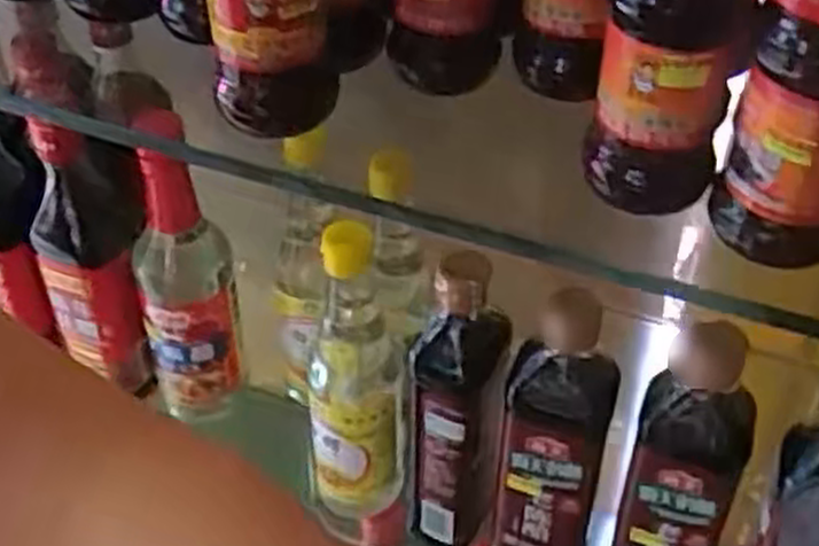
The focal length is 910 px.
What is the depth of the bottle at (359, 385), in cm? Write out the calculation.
Edge pixels: (353, 219), (353, 518)
Real size: about 18.7 cm
Size in the image = 518 - 219 = 299 px
Depth = focal length * real size / size in the image = 910 * 18.7 / 299 = 56.9 cm
